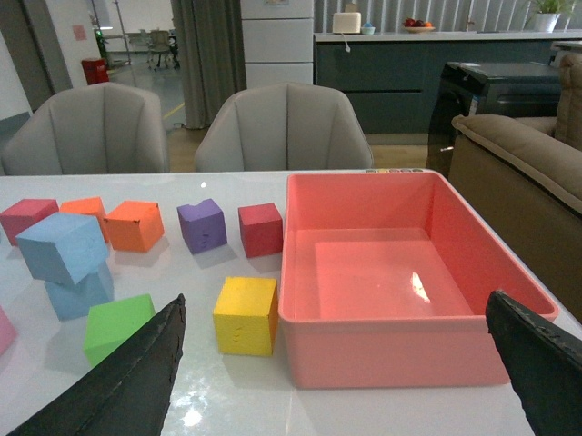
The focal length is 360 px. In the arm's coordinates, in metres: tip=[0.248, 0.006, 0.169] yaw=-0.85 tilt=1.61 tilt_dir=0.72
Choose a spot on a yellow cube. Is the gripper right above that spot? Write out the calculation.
Yellow cube: pixel (245, 314)
Spot straight below the gripper: below the image
Offset right in the image ~ -0.063 m
Offset up in the image ~ 0.210 m
Image right, in the arm's axes = (cos(yaw), sin(yaw)) = (cos(-0.85), sin(-0.85)) = (0.660, -0.751)
Image up, in the arm's axes = (-sin(yaw), cos(yaw)) = (0.751, 0.660)
Move = offset right * image right + offset up * image up = -0.063 * (0.660, -0.751) + 0.210 * (0.751, 0.660) = (0.116, 0.186) m
Target = tip + move = (0.248, 0.006) + (0.116, 0.186) = (0.364, 0.192) m
Length of the move = sqrt(0.116**2 + 0.186**2) = 0.219 m
Lined up (within 0.02 m)? 0.219 >= 0.02, so no
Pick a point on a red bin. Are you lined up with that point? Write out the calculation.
Red bin: pixel (400, 350)
Spot straight below the gripper: below the image
Offset right in the image ~ 0.085 m
Offset up in the image ~ 0.162 m
Image right, in the arm's axes = (cos(yaw), sin(yaw)) = (cos(-0.85), sin(-0.85)) = (0.660, -0.751)
Image up, in the arm's axes = (-sin(yaw), cos(yaw)) = (0.751, 0.660)
Move = offset right * image right + offset up * image up = 0.085 * (0.660, -0.751) + 0.162 * (0.751, 0.660) = (0.178, 0.043) m
Target = tip + move = (0.248, 0.006) + (0.178, 0.043) = (0.426, 0.049) m
Length of the move = sqrt(0.178**2 + 0.043**2) = 0.183 m
Lined up (within 0.02 m)? 0.183 >= 0.02, so no
